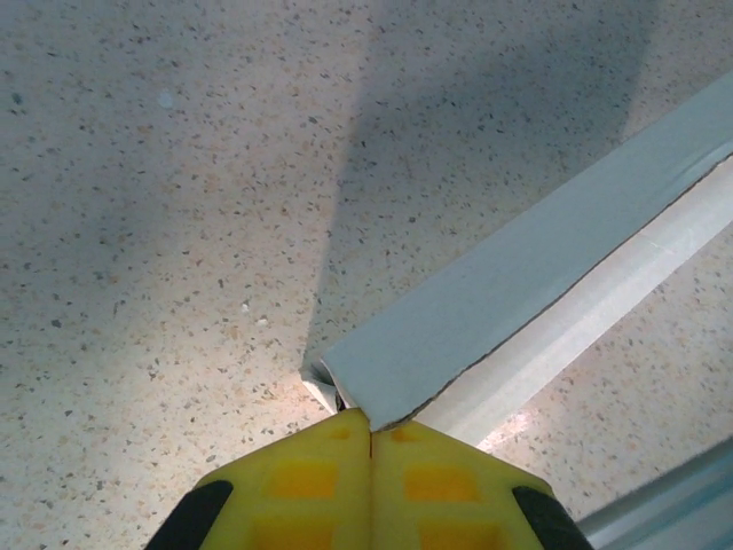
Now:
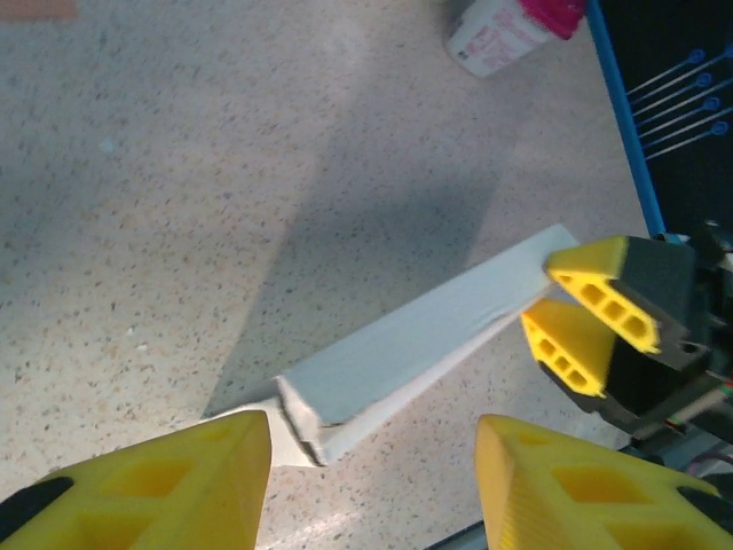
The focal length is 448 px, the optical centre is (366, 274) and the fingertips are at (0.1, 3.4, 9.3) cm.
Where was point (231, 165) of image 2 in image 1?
[310, 79]
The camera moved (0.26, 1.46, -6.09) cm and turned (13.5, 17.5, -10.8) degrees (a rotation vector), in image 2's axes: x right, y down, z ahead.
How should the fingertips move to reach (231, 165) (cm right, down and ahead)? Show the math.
In image 1: (310, 79)
Lens distortion: small
Corrected for the turn = (310, 79) rotated by (-13.5, -17.5, 10.8) degrees = (201, 166)
Disparity in x = 201 - 231 = -30 px
Pixels from centre = 201 - 366 = -165 px
Depth = (focal length · move right - pixels from centre · move ahead) / disparity = (448 · 0.26 - (-165) · (-6.09)) / (-30) = (116.48 - 1004.85) / (-30) = -888.37 / (-30) = 29.6 cm
Right of the camera = (x - centre x) · depth / focal length = (231 - 366) · 29.6 / 448 = -8.9 cm
Down from the camera = (y - centre y) · depth / focal length = (165 - 274) · 29.6 / 448 = -7.2 cm
From the fingertips = (right, down, depth) - fingertips = (-8.9, -7.2, 29.6) - (0.1, 3.4, 9.3) = (-9.0, -10.6, 20.3) cm
Would closing now pinch that exact spot? no
